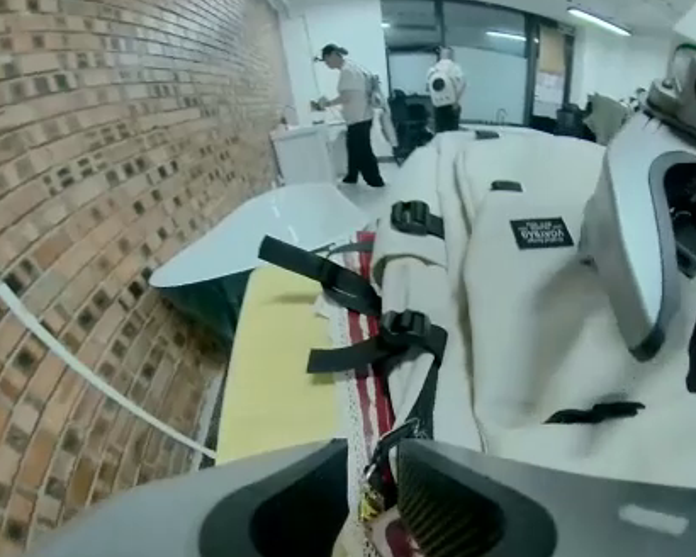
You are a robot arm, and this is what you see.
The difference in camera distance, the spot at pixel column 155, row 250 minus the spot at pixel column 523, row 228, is 573 mm.
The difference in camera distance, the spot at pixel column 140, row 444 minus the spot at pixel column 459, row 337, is 335 mm.
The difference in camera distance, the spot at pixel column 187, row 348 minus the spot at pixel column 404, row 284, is 617 mm.
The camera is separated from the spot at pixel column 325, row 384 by 204 mm.
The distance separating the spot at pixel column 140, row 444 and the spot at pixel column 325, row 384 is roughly 709 mm.
